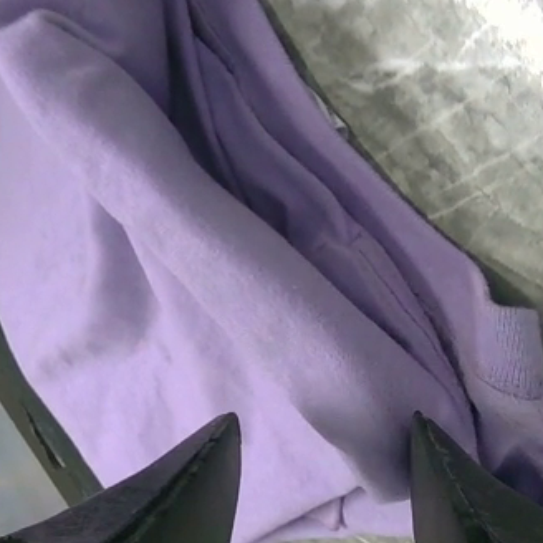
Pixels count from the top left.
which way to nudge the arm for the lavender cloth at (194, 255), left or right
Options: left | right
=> left
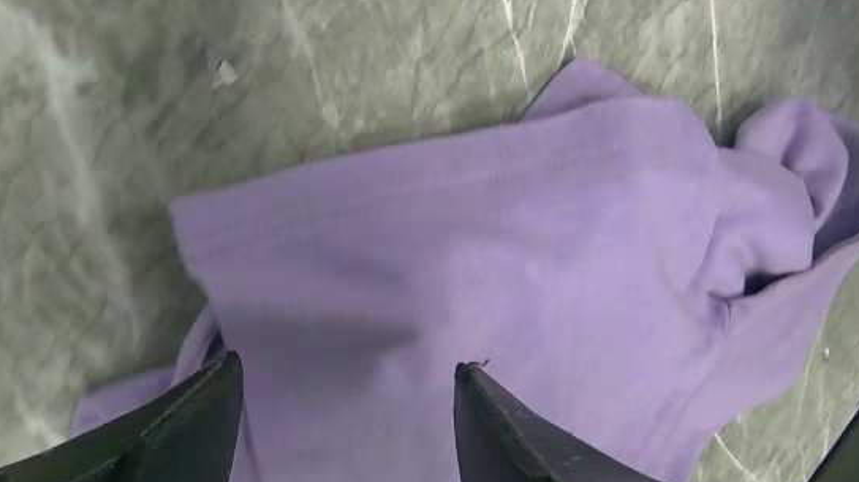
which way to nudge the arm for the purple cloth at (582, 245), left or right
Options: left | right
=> right
